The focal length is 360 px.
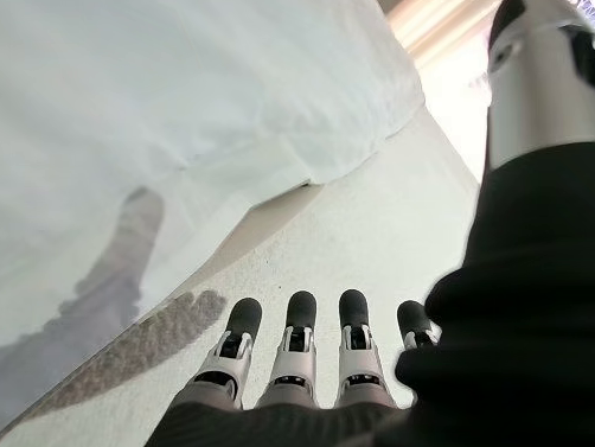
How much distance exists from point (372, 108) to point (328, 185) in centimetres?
17.5

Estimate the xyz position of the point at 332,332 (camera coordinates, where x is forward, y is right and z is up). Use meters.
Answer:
(0.222, 0.022, -0.066)

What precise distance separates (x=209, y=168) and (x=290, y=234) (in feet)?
0.21

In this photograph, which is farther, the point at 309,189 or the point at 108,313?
the point at 309,189

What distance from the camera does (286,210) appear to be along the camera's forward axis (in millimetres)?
245

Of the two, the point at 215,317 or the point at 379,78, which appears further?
the point at 379,78

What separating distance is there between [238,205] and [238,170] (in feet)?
0.09

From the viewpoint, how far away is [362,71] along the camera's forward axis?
17.37 inches

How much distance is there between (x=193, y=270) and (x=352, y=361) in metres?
0.10

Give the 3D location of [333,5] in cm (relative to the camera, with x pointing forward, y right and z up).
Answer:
(50.5, 5.1, 30.8)

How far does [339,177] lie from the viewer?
0.31 meters

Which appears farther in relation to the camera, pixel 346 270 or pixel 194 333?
pixel 346 270

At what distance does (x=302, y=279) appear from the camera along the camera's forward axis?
0.23 m

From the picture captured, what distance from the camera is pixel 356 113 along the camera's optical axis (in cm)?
38.1

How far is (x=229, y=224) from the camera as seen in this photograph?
204mm

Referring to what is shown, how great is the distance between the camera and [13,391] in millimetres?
125

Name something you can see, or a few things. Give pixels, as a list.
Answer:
- duvet (128,104)

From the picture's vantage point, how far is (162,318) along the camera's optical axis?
0.536 feet
